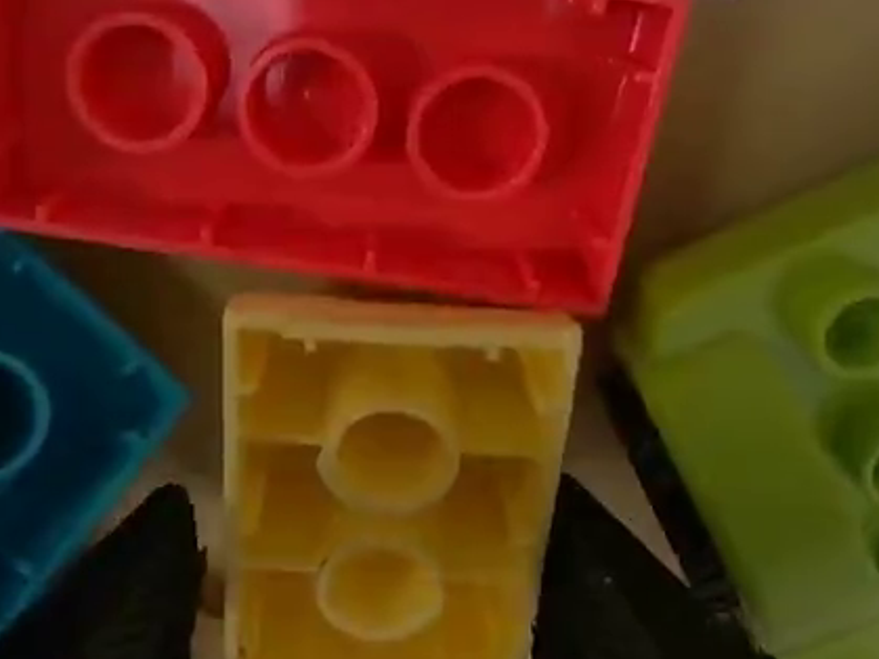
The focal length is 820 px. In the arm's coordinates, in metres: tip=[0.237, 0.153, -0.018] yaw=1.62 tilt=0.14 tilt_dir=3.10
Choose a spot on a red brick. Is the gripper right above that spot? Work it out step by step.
Red brick: pixel (307, 101)
Going straight down, the gripper lands at: (366, 523)
Gap right in the picture ≈ -0.006 m
Gap up in the picture ≈ 0.049 m
Picture right, in the arm's axes = (cos(yaw), sin(yaw)) = (cos(1.62), sin(1.62)) = (-0.049, 0.999)
Picture up, in the arm's axes = (-sin(yaw), cos(yaw)) = (-0.999, -0.049)
Move = gap right × picture right + gap up × picture up = -0.006 × (-0.049, 0.999) + 0.049 × (-0.999, -0.049) = (-0.049, -0.008) m
Target = tip + move = (0.237, 0.153) + (-0.049, -0.008) = (0.188, 0.145) m
Length of the move = √((-0.049)² + (-0.008)²) = 0.050 m
Lined up (within 0.02 m)? 0.050 ≥ 0.02, so no
